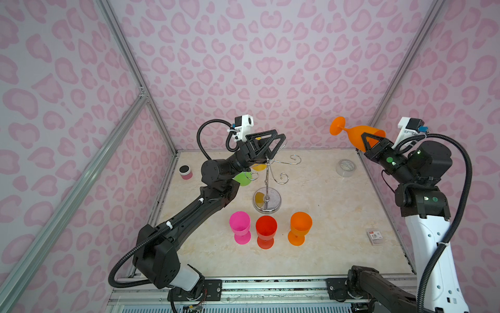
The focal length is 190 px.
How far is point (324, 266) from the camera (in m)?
0.809
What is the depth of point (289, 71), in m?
0.902
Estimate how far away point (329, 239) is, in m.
0.878
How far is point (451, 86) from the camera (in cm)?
69.4
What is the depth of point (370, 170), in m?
1.170
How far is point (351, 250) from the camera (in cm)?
85.0
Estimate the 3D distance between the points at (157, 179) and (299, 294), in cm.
89.9
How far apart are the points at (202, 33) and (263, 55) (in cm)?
26.1
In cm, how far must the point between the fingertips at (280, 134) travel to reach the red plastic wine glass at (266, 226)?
39.8
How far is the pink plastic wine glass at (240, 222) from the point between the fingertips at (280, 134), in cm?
44.1
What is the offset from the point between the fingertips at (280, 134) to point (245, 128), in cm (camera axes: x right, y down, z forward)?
-9.3, -2.1, 3.8
